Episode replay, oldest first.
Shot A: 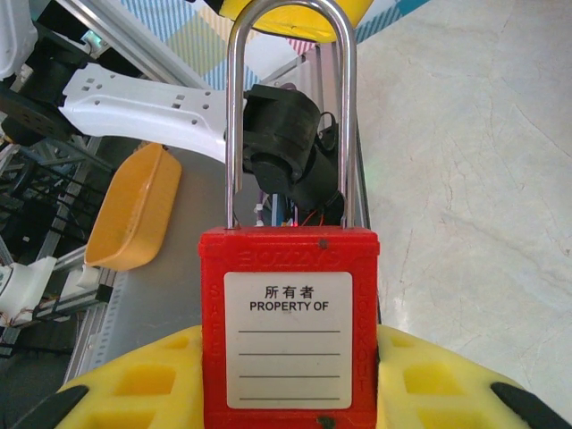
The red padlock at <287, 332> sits 0.07 m from the camera.
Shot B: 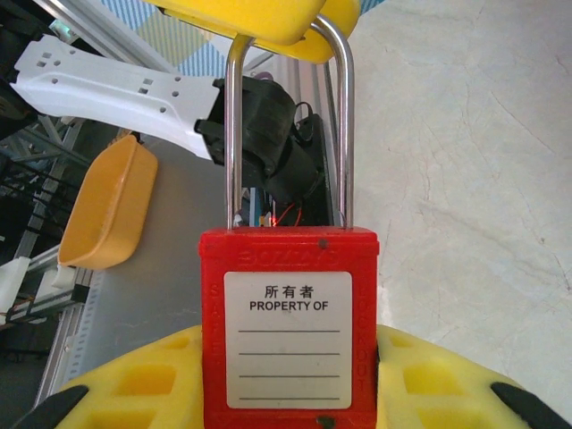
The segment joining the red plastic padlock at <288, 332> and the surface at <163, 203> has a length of 0.57 m.
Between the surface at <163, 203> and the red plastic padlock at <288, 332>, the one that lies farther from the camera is the surface at <163, 203>.
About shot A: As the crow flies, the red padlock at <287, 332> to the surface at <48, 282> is 0.94 m.
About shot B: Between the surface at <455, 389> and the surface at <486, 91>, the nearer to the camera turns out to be the surface at <455, 389>.
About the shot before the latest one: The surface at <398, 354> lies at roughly 0.07 m from the camera.
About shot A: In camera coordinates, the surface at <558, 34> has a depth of 0.34 m.
